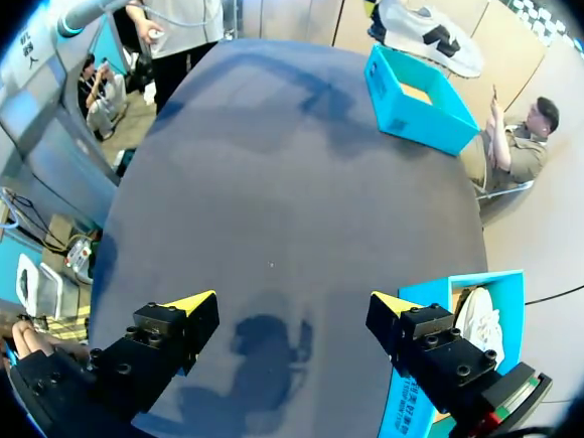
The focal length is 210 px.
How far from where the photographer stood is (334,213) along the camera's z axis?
15.97 inches

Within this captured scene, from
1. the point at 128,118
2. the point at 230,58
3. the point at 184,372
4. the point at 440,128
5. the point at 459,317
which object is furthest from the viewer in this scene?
the point at 128,118

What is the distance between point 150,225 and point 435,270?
1.998ft

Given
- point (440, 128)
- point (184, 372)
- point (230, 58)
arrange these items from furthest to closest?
point (230, 58), point (440, 128), point (184, 372)

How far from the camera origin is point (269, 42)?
0.703 m

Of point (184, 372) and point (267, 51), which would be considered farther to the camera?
point (267, 51)

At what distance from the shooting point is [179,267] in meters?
0.341

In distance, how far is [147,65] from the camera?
1435 mm

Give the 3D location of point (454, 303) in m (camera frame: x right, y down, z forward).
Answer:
(0.363, 0.190, 0.343)

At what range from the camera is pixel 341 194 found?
0.423 m

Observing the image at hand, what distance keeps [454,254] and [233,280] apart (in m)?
0.494

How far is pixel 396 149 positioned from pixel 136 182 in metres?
0.655

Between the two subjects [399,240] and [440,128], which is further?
[440,128]

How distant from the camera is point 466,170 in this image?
1.670 ft

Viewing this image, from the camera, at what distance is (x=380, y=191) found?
1.430 feet

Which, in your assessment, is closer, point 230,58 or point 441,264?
point 441,264

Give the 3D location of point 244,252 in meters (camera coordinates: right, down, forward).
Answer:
(-0.084, 0.058, 0.363)

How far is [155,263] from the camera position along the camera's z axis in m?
0.337

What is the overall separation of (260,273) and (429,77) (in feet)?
3.042

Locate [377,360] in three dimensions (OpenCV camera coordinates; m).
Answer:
(0.155, 0.261, 0.303)

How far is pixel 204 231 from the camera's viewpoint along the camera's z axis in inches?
14.59

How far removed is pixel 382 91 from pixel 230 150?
0.453 m

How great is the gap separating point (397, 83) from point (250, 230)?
1.612ft
